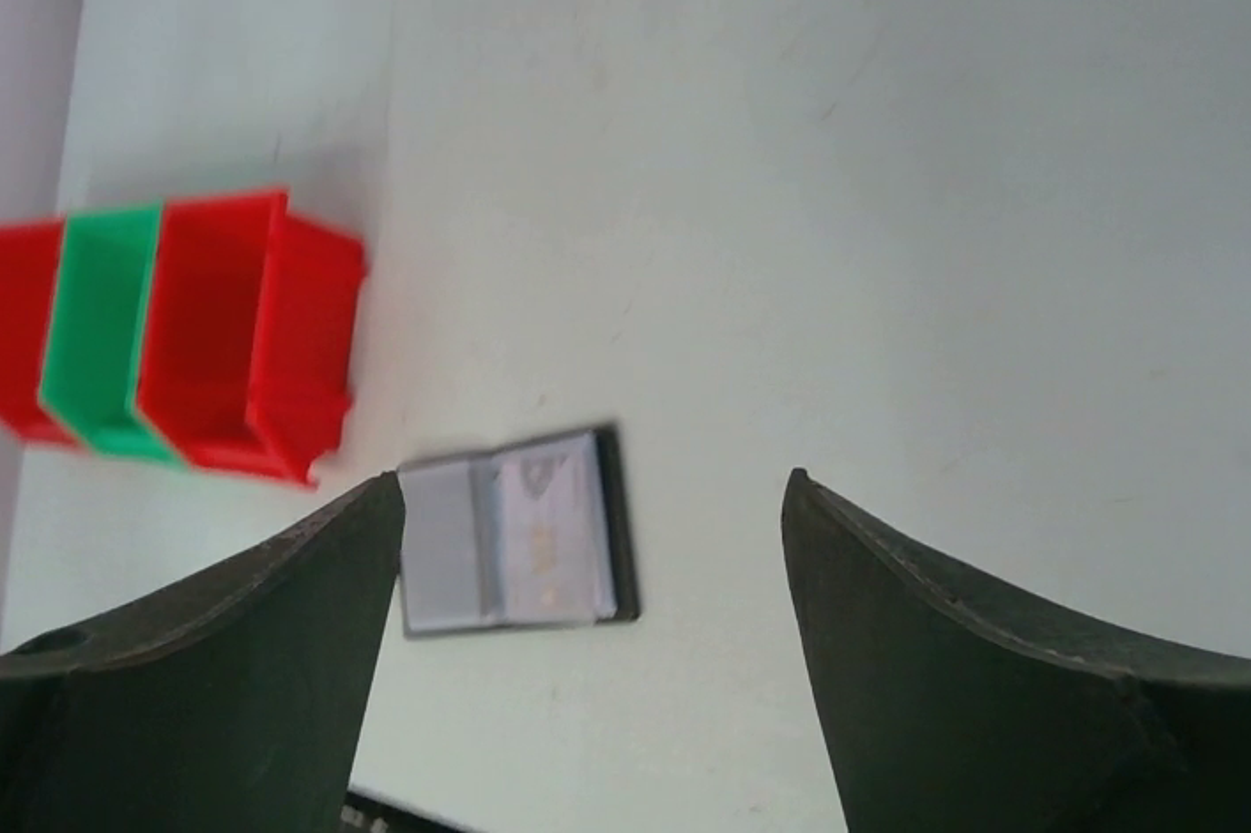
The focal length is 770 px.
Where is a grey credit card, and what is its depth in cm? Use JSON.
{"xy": [515, 527], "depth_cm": 42.4}
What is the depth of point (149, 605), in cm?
8.6
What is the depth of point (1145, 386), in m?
0.302
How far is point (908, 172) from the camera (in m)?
0.356
